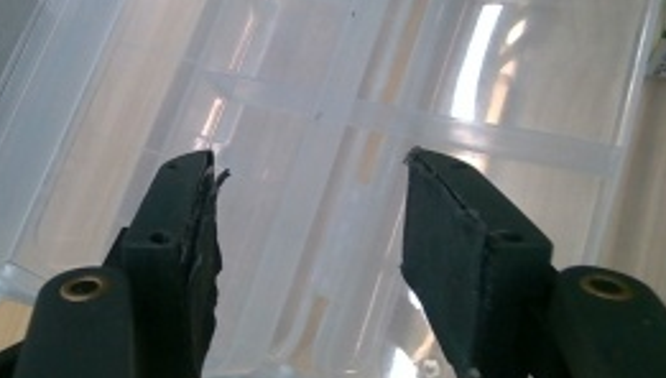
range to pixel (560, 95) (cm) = 33
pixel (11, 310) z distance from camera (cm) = 39
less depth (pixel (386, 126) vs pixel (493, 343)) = pixel (493, 343)
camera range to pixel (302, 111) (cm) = 38
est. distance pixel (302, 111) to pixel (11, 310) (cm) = 26
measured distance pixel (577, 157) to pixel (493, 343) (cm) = 27
